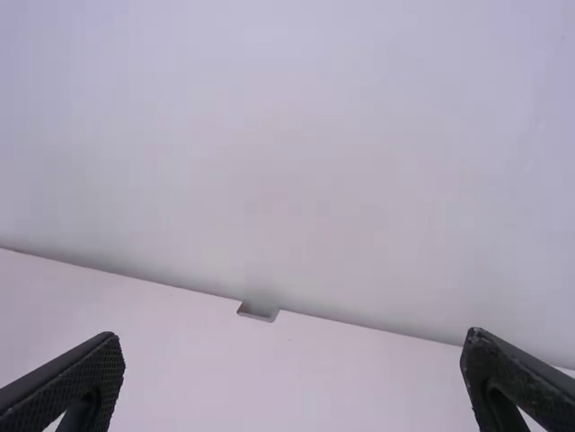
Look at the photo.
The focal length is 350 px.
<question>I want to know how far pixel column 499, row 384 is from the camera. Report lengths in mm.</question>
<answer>I'd say 77 millimeters.</answer>
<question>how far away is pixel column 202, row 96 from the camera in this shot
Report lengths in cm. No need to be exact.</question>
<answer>It's roughly 48 centimeters from the lens.</answer>
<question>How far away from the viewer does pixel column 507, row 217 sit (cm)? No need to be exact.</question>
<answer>Roughly 42 centimeters from the viewpoint.</answer>
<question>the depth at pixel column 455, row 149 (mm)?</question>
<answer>Its depth is about 408 millimeters.</answer>
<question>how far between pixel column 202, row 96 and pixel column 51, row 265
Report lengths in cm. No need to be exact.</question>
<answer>roughly 47 centimeters</answer>
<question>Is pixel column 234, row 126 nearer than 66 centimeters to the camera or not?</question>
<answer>yes</answer>
